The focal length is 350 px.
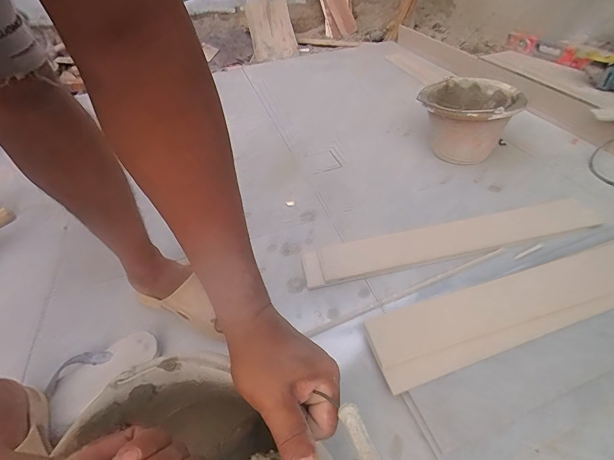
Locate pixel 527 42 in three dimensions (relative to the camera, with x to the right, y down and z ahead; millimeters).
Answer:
(831, -706, 1255)

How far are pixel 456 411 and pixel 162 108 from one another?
1.661 feet

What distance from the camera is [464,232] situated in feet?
2.42

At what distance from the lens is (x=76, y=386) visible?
59.3cm

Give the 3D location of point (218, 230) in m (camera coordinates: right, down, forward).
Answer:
(-0.067, 0.000, 0.273)

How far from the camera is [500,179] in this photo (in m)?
0.86

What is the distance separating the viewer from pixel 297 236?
2.572ft

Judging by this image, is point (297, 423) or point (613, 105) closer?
point (297, 423)

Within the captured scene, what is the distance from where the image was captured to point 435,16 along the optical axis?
6.722 feet

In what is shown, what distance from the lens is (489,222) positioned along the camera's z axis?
2.470 feet

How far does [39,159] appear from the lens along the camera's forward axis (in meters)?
0.46

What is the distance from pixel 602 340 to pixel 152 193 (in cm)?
65.5

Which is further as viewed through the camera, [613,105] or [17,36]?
[613,105]

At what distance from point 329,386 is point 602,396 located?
0.47 metres

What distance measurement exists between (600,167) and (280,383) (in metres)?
1.01

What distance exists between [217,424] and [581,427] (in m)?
0.48

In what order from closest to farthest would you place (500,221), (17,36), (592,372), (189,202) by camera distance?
1. (189,202)
2. (17,36)
3. (592,372)
4. (500,221)

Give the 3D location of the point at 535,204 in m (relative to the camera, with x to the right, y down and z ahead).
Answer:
(0.531, -0.061, 0.775)

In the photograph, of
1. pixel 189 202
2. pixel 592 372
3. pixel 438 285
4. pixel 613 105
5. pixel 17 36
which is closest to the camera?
pixel 189 202

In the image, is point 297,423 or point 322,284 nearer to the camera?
point 297,423

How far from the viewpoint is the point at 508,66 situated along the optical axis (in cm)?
119.2

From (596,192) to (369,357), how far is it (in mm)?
711

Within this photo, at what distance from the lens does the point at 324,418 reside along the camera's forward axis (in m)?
0.26
